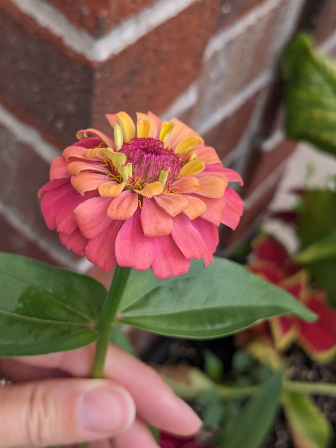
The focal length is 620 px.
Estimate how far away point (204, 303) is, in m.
0.21
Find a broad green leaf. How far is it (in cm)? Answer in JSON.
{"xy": [203, 301], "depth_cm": 20.6}
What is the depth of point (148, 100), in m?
0.24
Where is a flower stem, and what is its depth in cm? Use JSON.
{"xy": [109, 318], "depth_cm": 19.0}
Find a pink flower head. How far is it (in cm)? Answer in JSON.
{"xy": [140, 196], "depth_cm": 17.2}
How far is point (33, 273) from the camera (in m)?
0.20
